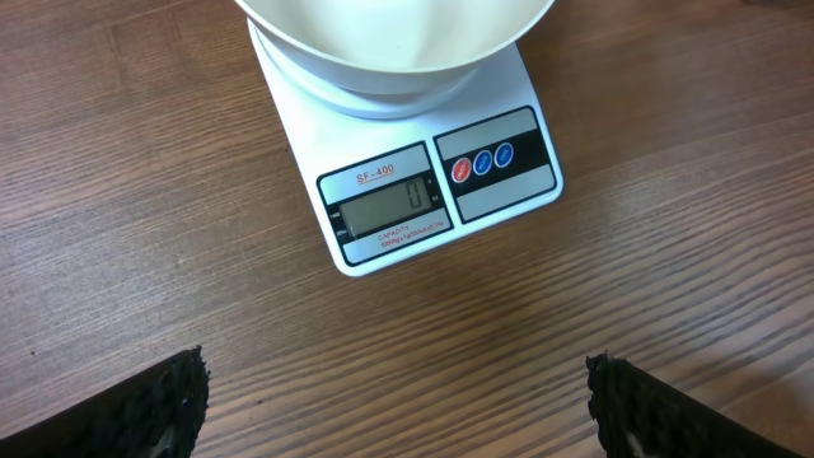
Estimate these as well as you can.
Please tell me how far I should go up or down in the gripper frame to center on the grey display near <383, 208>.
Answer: Down by 0.022 m.
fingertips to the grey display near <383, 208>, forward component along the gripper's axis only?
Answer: ~0.151 m.
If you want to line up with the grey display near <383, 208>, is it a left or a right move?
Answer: Left.
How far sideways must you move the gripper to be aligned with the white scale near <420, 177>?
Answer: Right by 0.008 m.
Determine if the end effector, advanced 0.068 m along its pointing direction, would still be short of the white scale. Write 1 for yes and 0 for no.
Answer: 1
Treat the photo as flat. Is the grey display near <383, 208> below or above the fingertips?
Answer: Above.
